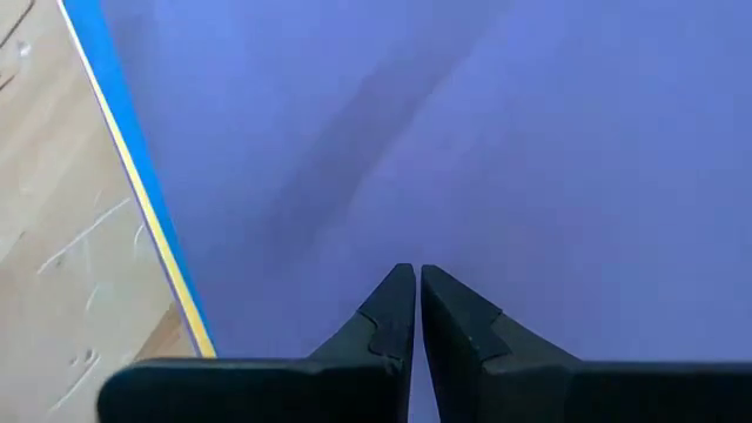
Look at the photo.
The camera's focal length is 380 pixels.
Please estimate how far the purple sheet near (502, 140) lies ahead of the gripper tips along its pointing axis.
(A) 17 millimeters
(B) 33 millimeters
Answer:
(B)
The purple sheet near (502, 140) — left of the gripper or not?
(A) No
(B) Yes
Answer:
(A)
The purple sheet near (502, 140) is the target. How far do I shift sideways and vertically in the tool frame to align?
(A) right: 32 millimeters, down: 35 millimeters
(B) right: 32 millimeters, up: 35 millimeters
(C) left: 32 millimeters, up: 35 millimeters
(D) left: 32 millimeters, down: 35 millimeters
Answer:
(B)
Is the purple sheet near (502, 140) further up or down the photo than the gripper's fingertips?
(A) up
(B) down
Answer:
(A)
